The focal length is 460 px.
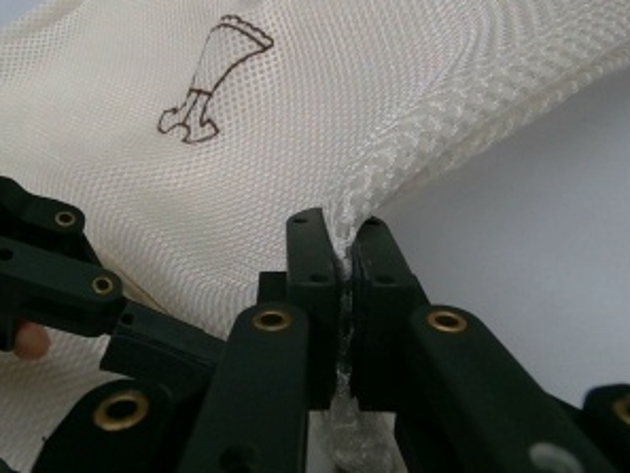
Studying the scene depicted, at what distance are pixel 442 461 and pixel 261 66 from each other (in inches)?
7.74

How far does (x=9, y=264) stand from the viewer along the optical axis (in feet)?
0.37

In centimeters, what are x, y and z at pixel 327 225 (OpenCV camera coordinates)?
(0.3, -0.2, 10.0)

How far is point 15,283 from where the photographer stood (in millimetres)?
113

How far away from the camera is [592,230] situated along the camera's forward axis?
0.17 m

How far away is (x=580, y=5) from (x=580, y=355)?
0.11 metres

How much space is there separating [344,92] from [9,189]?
0.442 ft

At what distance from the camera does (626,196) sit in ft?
0.59

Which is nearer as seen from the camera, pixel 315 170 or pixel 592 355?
pixel 592 355

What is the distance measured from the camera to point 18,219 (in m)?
0.13

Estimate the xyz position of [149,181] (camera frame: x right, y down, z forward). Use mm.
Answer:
(-77, -26, 209)

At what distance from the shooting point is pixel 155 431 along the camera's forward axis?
0.05 m

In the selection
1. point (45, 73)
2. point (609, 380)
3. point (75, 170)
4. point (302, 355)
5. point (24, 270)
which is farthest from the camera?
point (45, 73)

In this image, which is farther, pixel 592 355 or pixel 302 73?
pixel 302 73

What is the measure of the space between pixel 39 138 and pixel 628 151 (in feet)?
0.93

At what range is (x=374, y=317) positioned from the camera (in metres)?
0.08

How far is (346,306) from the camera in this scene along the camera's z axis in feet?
0.28

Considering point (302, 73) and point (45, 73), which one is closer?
point (302, 73)

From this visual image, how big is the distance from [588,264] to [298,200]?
0.353ft

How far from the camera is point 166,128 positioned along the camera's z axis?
0.23 m

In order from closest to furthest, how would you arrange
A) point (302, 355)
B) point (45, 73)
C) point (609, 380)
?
point (302, 355) < point (609, 380) < point (45, 73)

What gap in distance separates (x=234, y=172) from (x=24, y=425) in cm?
12.3

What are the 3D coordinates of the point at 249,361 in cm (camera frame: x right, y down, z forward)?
(-0.9, 1.7, 6.2)
